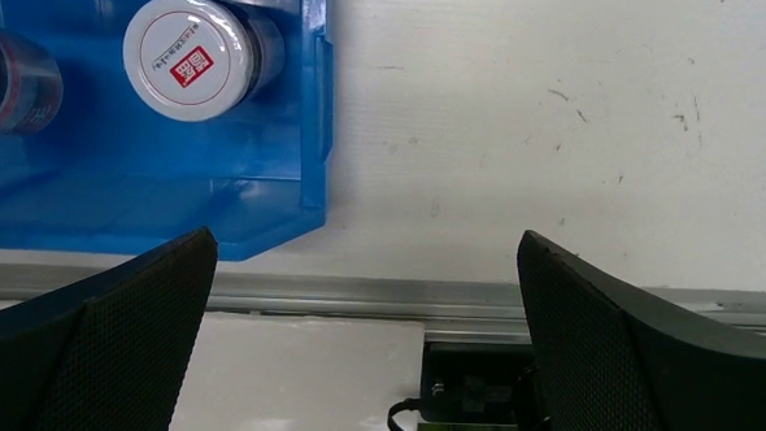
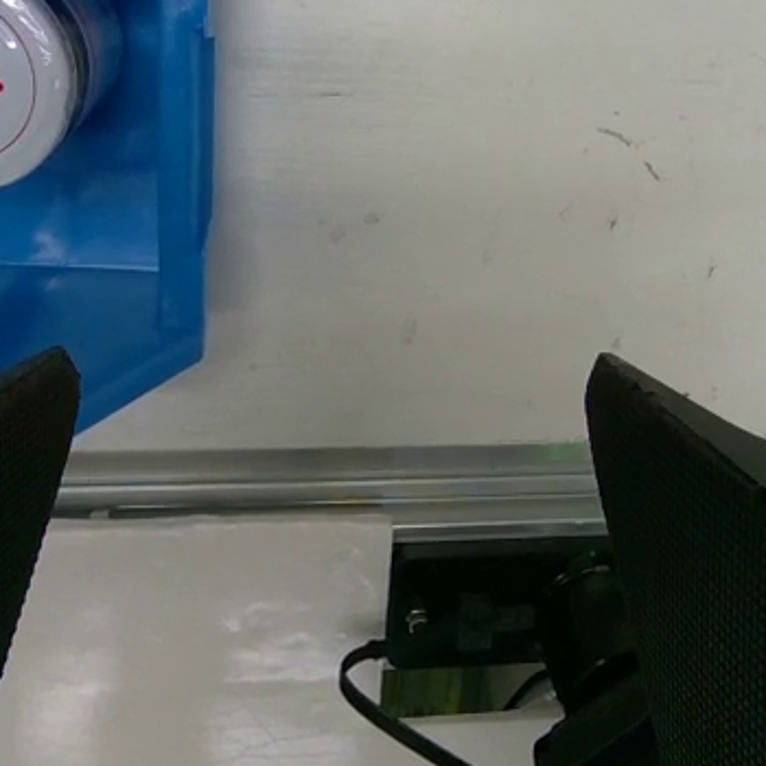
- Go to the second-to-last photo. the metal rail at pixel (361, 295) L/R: left
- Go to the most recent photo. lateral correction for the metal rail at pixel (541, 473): right
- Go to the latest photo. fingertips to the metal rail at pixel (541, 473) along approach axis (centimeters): 10.0
